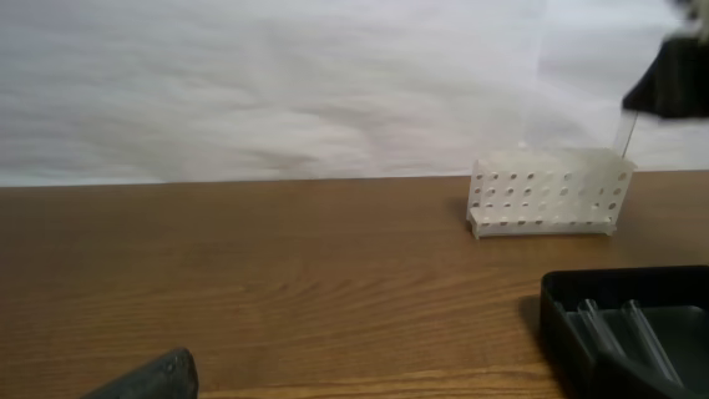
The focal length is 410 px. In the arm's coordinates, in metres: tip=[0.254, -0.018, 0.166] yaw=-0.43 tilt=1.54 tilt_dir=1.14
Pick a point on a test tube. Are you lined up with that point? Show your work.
Test tube: pixel (636, 318)
Spot straight below the gripper: below the image
Gap right in the image ≈ 0.214 m
Gap up in the image ≈ 0.227 m
Image right, in the arm's axes = (cos(yaw), sin(yaw)) = (cos(-0.43), sin(-0.43)) = (0.909, -0.417)
Image up, in the arm's axes = (-sin(yaw), cos(yaw)) = (0.417, 0.909)
Move = gap right × image right + gap up × image up = 0.214 × (0.909, -0.417) + 0.227 × (0.417, 0.909) = (0.289, 0.117) m
Target = tip + move = (0.254, -0.018) + (0.289, 0.117) = (0.543, 0.099) m
Distance to move = √(0.289² + 0.117²) = 0.312 m
Lined up (within 0.02 m)? 0.312 ≥ 0.02, so no
